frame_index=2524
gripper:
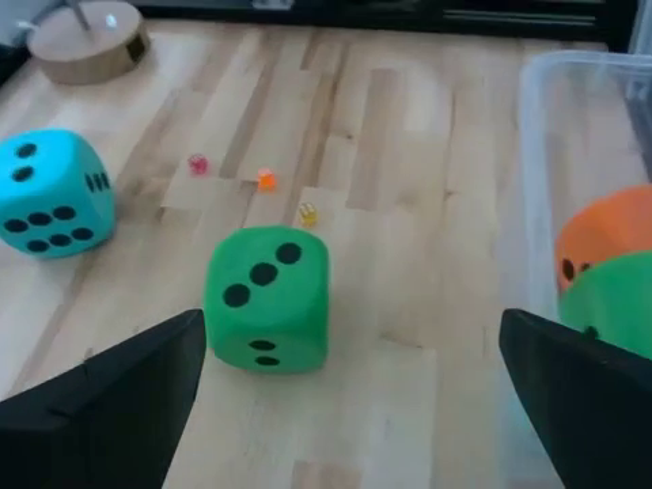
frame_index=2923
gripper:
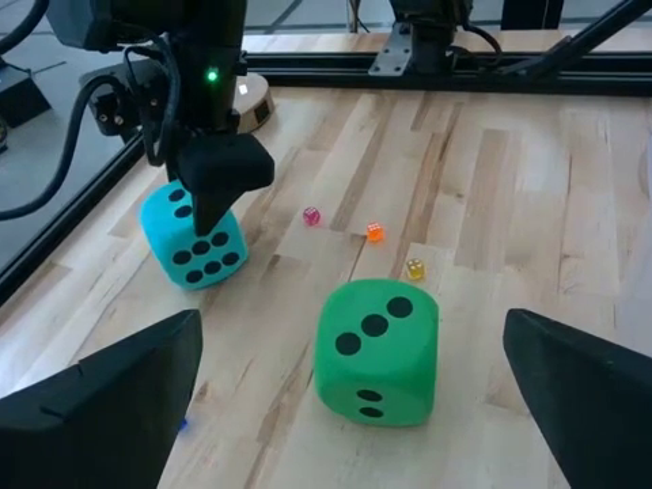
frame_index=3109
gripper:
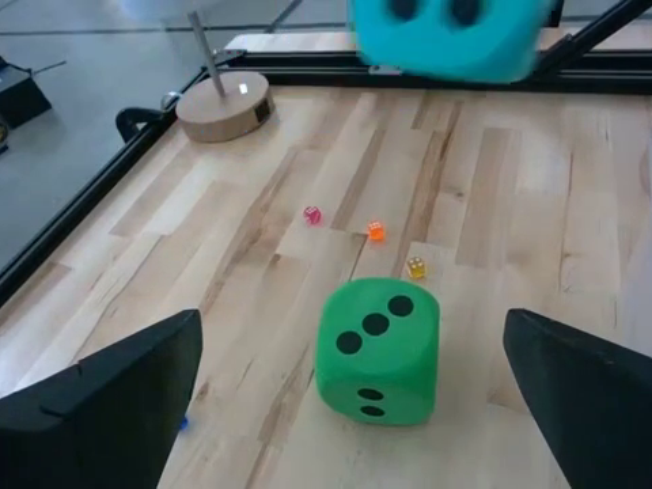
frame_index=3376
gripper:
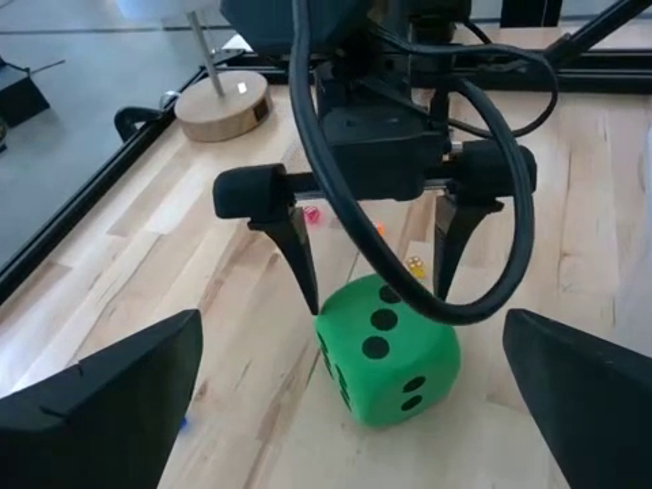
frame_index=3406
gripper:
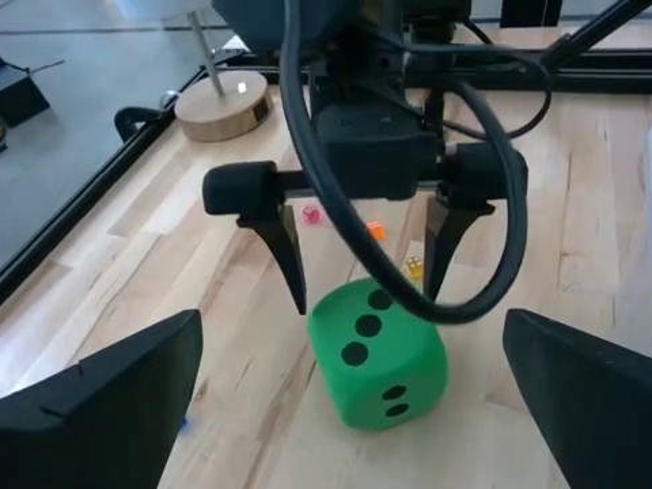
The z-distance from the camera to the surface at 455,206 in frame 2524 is 0.40 m.
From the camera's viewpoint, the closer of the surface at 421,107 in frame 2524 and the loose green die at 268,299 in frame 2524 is the loose green die at 268,299 in frame 2524.
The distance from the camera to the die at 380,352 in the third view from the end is 0.27 m.
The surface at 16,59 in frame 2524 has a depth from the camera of 0.55 m.
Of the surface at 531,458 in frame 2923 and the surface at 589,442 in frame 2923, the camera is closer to the surface at 589,442 in frame 2923.
